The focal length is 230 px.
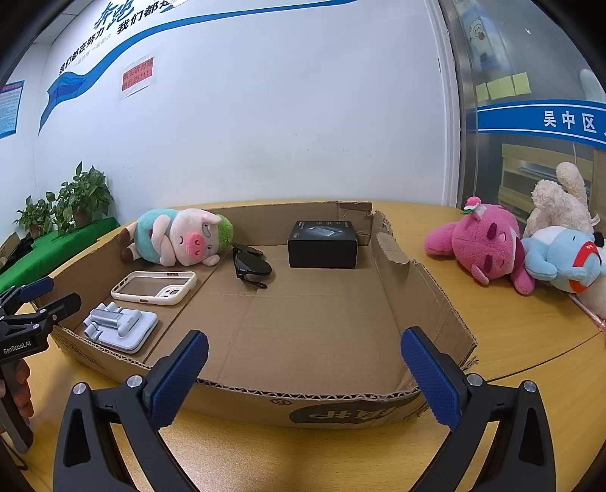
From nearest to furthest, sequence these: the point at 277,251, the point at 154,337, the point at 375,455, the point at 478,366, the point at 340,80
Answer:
the point at 375,455 < the point at 478,366 < the point at 154,337 < the point at 277,251 < the point at 340,80

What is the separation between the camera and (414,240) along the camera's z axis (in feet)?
1.51

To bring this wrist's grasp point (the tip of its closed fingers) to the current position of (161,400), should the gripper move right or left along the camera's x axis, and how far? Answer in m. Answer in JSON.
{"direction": "left", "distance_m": 0.049}

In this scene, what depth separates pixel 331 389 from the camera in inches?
6.50

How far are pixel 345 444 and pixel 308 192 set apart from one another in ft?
2.76

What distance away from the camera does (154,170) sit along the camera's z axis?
0.86m

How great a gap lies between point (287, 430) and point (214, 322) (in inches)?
5.79

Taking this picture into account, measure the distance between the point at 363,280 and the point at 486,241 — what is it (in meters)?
0.20

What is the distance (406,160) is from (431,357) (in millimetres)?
882

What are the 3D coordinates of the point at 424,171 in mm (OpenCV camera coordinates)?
(475, -351, 779)

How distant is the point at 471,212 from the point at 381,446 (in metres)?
0.33

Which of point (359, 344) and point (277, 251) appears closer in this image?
point (359, 344)

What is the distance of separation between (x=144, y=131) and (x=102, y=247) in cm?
88.1

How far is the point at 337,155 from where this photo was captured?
2.605 ft

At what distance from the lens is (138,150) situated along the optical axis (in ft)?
2.69

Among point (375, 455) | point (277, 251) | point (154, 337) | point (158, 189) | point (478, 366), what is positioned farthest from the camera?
point (158, 189)

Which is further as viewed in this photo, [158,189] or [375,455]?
[158,189]

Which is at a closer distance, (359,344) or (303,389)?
(303,389)

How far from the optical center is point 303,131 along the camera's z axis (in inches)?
30.15

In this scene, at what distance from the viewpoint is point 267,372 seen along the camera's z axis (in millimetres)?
183

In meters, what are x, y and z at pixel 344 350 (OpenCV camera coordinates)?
(0.039, 0.083, 0.203)

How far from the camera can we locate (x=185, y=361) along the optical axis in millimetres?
83

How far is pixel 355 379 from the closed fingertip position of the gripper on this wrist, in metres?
0.09

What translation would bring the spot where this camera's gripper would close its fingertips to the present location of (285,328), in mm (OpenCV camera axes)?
(-20, 33, 106)

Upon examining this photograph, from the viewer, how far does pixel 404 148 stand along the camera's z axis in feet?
2.46

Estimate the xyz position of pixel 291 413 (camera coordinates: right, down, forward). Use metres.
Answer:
(-0.007, 0.088, 0.114)

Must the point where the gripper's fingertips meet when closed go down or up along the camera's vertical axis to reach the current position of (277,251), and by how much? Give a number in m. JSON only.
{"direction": "up", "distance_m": 0.052}
